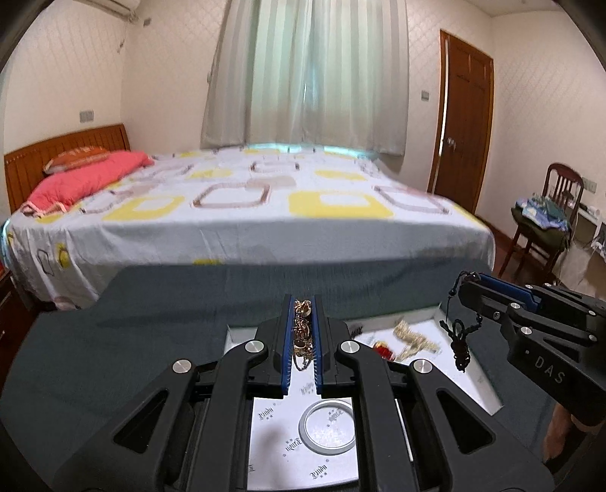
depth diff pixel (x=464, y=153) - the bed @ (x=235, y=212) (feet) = 4
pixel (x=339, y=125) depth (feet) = 5
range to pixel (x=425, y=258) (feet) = 2
